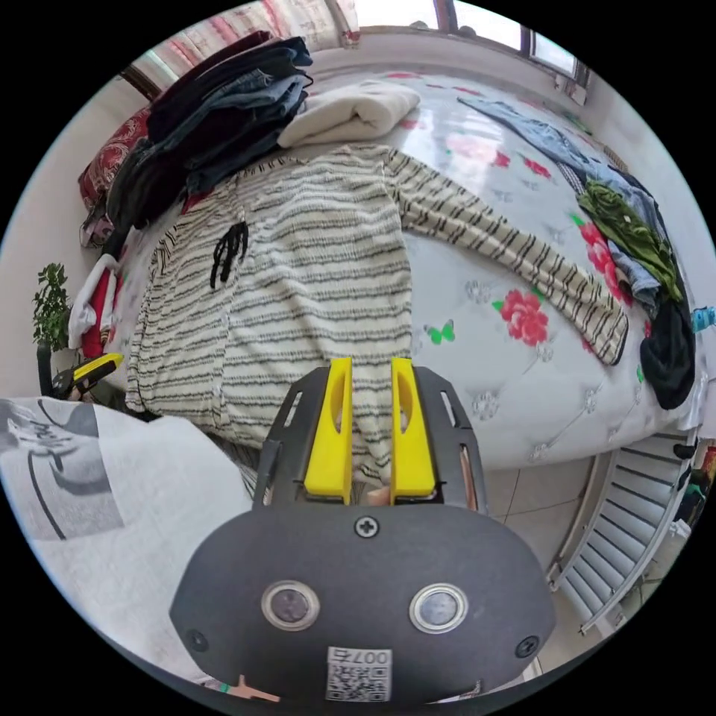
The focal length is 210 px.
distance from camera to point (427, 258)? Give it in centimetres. About 28.4 cm from the camera.
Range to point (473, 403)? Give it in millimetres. Point (473, 403) sits about 247 mm away.
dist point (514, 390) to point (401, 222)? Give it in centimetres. Looks like 31.0 cm.
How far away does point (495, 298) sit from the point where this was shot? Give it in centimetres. 26.3 cm from the camera.
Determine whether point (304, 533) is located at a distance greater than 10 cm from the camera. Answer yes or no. no
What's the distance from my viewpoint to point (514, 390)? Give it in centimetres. 23.9 cm or so.
